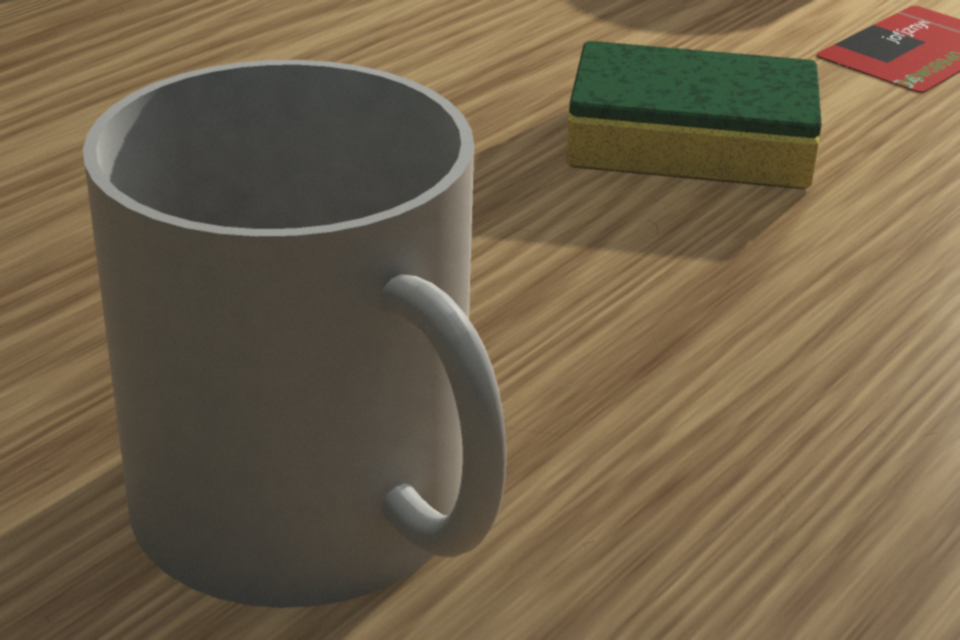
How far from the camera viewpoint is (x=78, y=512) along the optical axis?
41.6 cm

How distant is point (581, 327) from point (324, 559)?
148mm

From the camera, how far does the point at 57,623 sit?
1.251 feet

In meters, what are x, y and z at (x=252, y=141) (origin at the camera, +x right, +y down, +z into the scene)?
(-0.061, -0.048, 0.413)

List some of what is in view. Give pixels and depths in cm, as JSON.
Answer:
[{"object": "card", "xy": [903, 49], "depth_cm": 69.2}]

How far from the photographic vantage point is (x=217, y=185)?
0.415 meters

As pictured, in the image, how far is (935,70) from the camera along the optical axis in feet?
2.212

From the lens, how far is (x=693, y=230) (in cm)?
55.3

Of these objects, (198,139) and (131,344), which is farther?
(198,139)

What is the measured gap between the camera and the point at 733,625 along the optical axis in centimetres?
38.7

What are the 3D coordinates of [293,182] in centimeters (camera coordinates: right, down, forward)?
(-5.1, -3.7, 42.1)

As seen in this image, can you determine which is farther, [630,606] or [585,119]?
[585,119]

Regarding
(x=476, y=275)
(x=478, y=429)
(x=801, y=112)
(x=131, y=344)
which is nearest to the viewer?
(x=478, y=429)

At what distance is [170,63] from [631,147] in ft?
0.689

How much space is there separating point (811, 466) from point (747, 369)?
49mm

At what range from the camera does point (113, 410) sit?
45.4cm

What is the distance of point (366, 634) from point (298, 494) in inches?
1.62

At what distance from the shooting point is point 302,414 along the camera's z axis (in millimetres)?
355
